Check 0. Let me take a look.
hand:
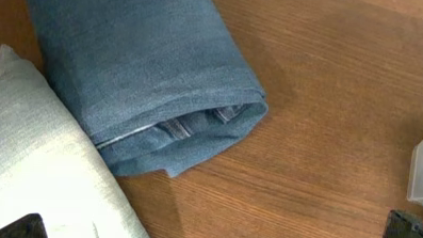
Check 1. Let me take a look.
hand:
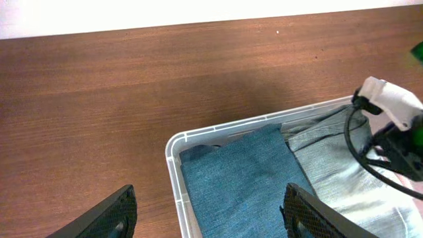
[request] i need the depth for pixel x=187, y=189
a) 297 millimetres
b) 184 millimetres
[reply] a
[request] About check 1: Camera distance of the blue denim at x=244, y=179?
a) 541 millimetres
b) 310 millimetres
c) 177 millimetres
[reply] b
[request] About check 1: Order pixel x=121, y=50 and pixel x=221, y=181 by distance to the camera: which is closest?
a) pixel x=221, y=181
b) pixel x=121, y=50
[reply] a
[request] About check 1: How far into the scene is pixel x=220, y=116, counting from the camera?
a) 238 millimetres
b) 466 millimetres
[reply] b
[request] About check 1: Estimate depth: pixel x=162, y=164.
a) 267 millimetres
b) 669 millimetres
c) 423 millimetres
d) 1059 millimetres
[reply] c
